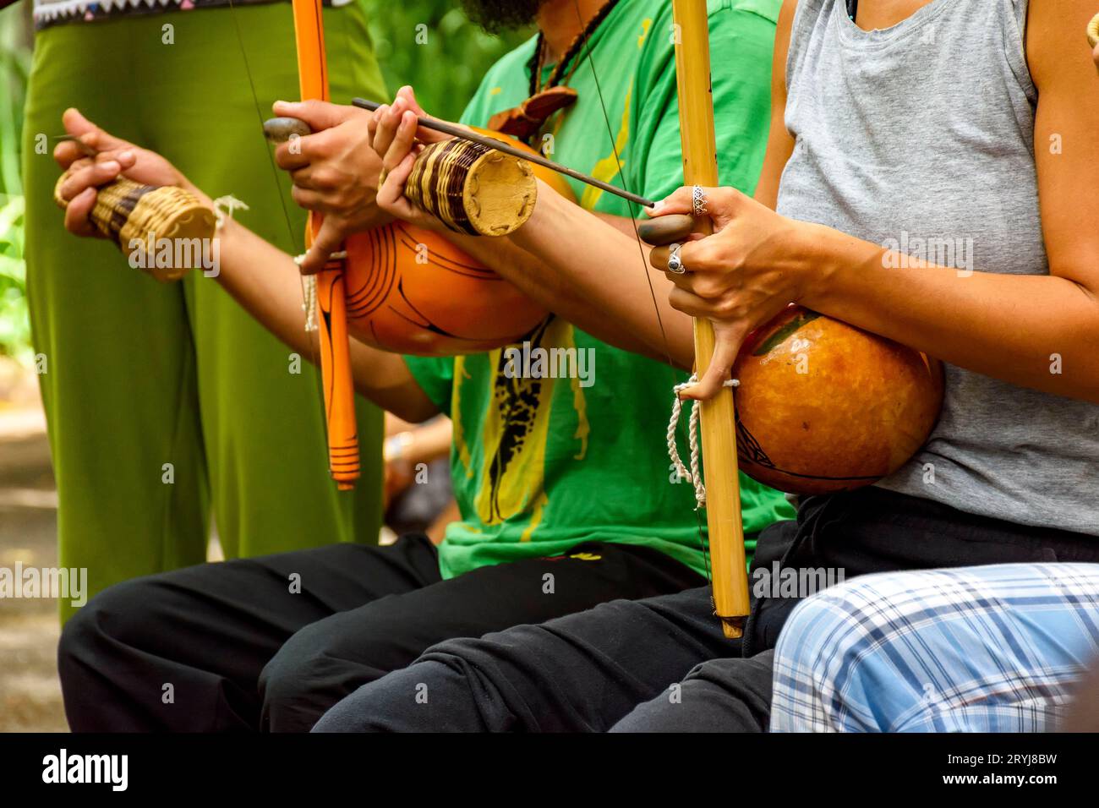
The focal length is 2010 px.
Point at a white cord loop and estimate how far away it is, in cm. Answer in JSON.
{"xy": [691, 439], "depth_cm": 154.4}
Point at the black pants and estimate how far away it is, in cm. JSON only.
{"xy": [308, 628], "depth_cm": 178.3}
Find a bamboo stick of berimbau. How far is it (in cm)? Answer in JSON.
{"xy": [512, 153], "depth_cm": 155.8}
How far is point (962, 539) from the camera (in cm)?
148.4
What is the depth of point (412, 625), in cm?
173.2
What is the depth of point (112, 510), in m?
2.325
